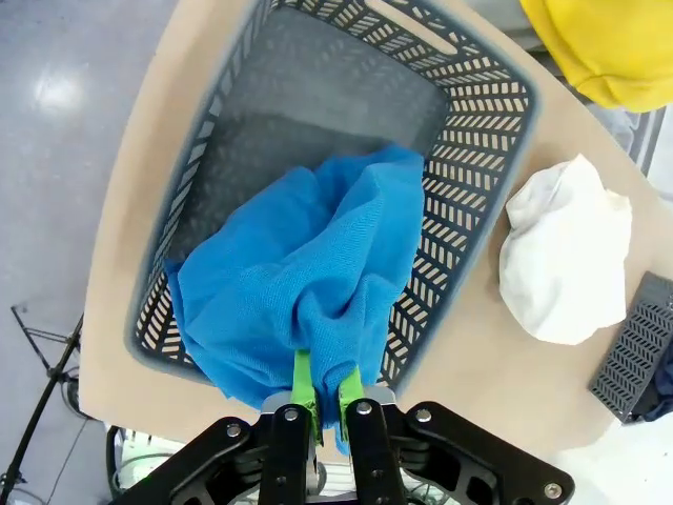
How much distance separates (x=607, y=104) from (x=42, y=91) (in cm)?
149.6

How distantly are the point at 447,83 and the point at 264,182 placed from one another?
198 millimetres

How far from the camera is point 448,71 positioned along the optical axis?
29.9cm

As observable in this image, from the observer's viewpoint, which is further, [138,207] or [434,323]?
[138,207]

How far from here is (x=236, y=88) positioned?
301 mm

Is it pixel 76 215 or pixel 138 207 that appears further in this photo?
pixel 76 215

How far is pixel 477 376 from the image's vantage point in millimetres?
510

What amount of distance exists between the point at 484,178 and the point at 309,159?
15.6 centimetres

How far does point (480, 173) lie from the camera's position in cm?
29.4

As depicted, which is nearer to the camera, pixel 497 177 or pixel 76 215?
pixel 497 177

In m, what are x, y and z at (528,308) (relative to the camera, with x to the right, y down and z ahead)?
(0.221, 0.061, 0.394)

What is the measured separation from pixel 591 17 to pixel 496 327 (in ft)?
1.54

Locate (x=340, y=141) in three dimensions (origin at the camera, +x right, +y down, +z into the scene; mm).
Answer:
(4, -105, 342)

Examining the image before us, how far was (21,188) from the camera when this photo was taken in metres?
0.96

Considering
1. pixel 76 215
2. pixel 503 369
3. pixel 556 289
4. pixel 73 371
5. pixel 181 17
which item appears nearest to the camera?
pixel 181 17

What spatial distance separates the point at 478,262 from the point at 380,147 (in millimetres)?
192

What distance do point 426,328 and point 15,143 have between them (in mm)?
1366

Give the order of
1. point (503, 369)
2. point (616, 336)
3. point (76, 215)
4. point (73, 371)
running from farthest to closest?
point (76, 215) → point (73, 371) → point (616, 336) → point (503, 369)

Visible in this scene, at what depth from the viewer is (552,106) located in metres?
0.40

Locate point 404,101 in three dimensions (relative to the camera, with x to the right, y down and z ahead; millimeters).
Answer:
(67, -149, 345)

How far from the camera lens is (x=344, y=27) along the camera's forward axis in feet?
0.98

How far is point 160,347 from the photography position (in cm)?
24.6

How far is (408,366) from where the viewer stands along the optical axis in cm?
29.8
